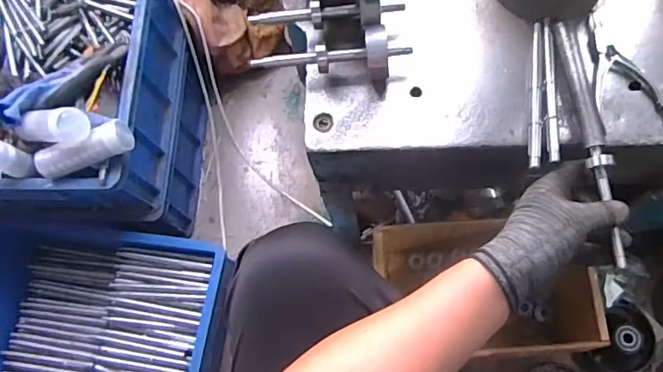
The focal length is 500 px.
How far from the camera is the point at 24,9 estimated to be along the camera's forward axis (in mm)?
877

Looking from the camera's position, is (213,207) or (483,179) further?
(213,207)

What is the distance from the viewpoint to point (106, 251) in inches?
36.67

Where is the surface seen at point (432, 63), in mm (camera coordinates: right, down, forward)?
(110, -131, 538)

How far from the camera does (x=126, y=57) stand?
2.532ft

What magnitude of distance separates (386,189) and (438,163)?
4.11 inches

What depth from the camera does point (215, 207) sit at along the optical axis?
3.239 ft

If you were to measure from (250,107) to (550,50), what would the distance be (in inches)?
26.34

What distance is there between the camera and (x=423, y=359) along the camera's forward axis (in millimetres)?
390

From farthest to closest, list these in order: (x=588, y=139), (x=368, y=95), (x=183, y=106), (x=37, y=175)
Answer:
(x=183, y=106), (x=37, y=175), (x=368, y=95), (x=588, y=139)

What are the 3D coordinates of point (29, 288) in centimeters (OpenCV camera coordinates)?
(-51.8, 17.9, 89.2)

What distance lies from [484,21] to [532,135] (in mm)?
148

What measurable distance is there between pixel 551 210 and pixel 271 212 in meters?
0.63

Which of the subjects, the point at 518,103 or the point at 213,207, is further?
the point at 213,207

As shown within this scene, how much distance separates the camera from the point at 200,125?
1018 mm

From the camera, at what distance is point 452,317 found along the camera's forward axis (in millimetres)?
397

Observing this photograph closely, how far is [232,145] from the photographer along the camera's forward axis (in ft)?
3.35

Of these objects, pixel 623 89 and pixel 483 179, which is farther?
pixel 483 179

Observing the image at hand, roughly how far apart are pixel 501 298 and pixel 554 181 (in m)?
0.13

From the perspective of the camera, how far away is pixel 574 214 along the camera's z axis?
1.356ft

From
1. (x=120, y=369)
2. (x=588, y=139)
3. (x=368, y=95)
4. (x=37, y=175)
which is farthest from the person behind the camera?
(x=120, y=369)

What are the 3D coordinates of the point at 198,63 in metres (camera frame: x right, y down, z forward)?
(-0.247, -0.228, 0.976)

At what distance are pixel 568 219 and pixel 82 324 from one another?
842mm
